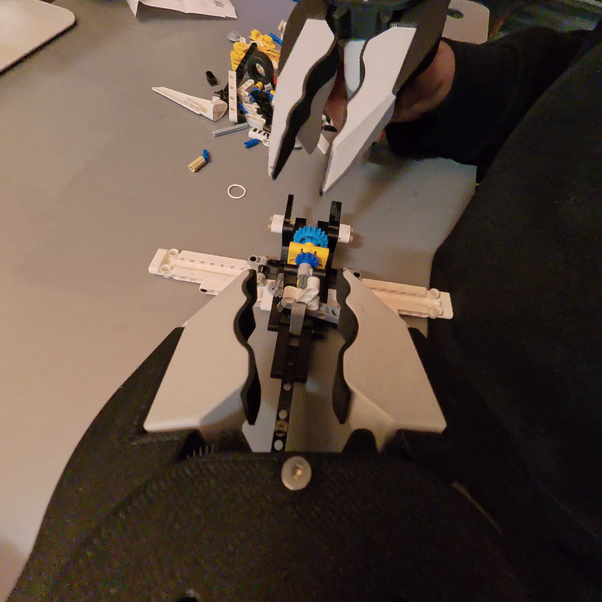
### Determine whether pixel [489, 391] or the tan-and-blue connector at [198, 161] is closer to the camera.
pixel [489, 391]

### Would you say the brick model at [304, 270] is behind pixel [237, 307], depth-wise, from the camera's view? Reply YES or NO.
YES

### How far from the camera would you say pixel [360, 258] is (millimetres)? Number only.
226

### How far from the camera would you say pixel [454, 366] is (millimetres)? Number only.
173

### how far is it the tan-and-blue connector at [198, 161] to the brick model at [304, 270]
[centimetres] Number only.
18.2

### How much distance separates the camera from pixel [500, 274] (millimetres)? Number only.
160

